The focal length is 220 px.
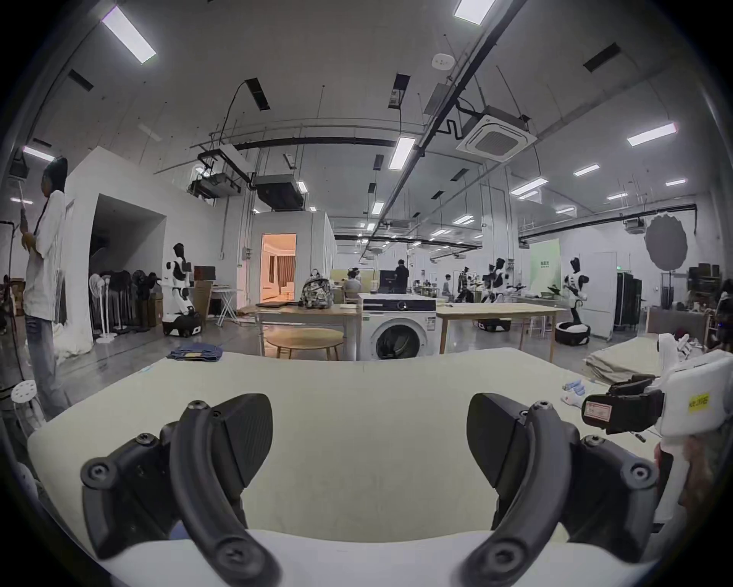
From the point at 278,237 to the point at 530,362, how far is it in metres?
6.93

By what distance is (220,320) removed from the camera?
3.78m

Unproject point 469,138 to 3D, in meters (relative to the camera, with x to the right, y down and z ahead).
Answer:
(1.612, -2.458, 2.617)

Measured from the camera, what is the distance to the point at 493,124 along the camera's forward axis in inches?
83.27

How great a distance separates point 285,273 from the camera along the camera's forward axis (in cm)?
646.3

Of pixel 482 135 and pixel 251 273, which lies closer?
pixel 482 135

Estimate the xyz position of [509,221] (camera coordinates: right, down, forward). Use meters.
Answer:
(4.682, -2.383, 5.934)

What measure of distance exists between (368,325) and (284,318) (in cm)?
65.7

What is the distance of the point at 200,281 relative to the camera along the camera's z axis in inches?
161.26

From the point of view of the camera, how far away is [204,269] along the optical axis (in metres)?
4.32

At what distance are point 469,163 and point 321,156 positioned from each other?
5.09 m

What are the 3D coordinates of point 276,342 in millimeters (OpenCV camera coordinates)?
(-772, 417, 1729)

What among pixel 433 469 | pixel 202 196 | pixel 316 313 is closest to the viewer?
pixel 433 469

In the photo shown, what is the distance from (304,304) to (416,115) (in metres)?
5.56

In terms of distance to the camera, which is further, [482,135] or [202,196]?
[202,196]

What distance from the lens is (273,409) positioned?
0.58 metres

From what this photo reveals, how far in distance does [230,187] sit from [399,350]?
5806mm

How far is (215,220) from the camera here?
16.608 feet

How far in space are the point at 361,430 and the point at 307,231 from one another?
21.066 ft

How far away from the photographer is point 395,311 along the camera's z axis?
1.60 m

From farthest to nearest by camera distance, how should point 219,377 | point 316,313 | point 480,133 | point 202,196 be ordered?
point 202,196 → point 480,133 → point 316,313 → point 219,377

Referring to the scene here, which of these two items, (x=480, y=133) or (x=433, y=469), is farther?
(x=480, y=133)

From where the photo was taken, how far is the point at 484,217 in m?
6.43
